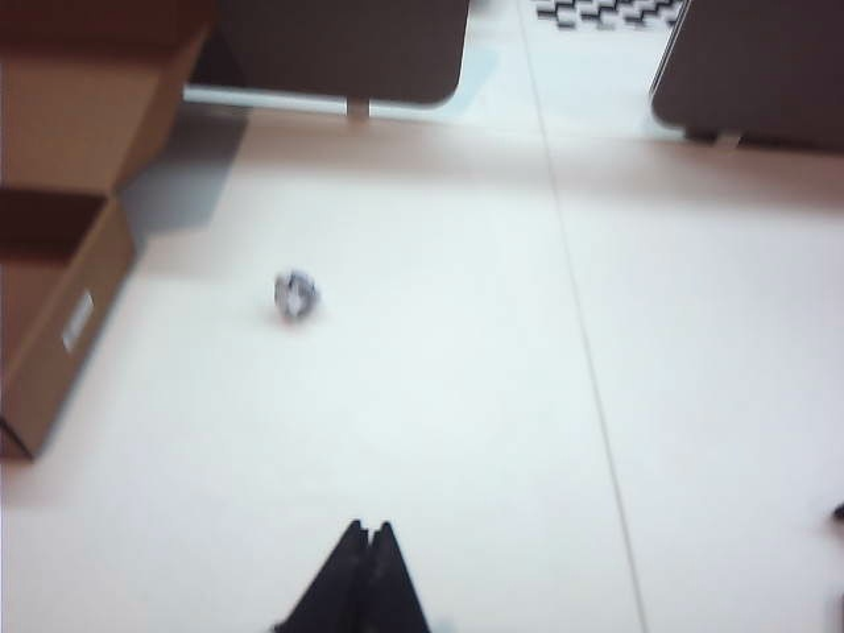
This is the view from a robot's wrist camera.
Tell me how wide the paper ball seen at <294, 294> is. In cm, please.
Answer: 3.1
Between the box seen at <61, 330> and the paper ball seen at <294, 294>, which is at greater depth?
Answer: paper ball
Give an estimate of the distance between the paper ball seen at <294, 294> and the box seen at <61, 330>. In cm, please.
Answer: 14.6
